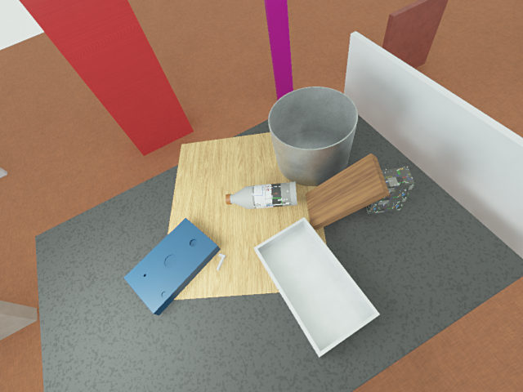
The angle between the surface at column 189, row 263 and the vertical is 90°.
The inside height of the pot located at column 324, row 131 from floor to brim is 16.5 centimetres.
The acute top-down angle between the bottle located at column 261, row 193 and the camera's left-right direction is 0°.
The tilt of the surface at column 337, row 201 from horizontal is 42°.
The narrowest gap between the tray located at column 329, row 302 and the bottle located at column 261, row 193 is 4.8 centimetres.
